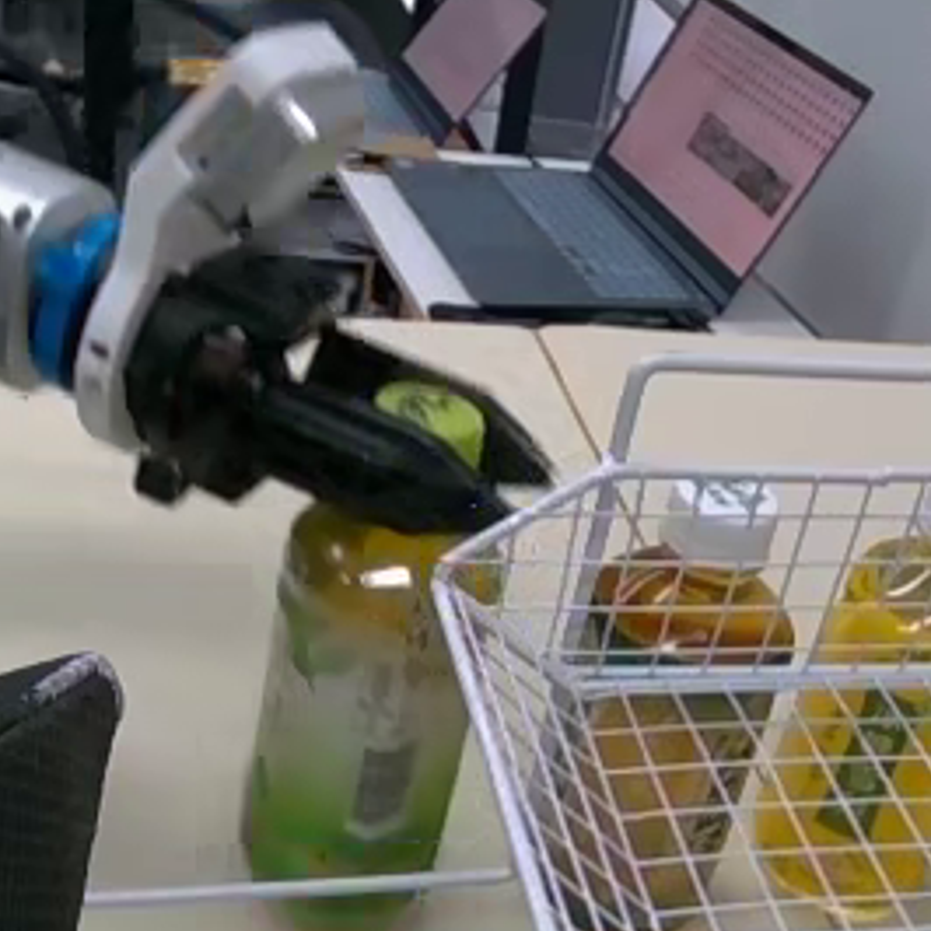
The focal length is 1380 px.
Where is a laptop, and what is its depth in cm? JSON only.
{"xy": [736, 124], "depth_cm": 116.8}
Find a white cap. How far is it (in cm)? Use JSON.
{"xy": [722, 519], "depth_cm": 35.8}
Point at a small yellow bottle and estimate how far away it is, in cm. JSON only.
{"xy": [869, 775], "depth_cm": 42.8}
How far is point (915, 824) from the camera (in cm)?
43.7
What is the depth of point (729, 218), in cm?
112.8
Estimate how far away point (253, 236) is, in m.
0.35
